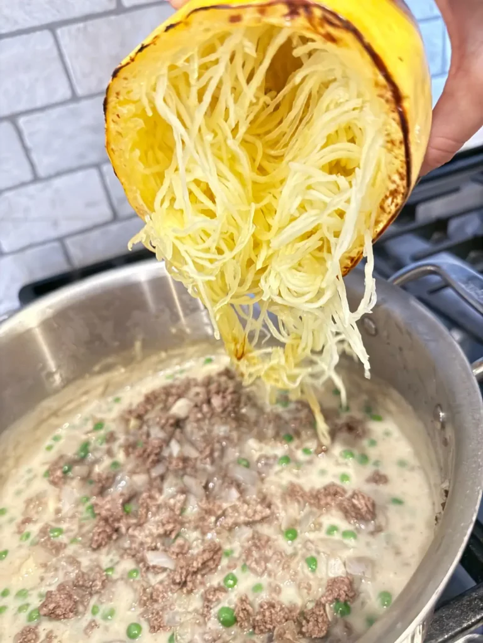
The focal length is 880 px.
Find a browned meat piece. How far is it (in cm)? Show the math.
Pixel: (196, 567)
Edges: (173, 587), (220, 546)
Apparent span = √((220 - 173)² + (587 - 546)²) = 62 px
True span ≈ 2.9 cm
Distance = focal length × true span / apparent span = 880 × 2.9 / 62 = 41.2 cm
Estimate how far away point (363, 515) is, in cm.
42.2
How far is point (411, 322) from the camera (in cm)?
43.1
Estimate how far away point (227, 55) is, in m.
0.334
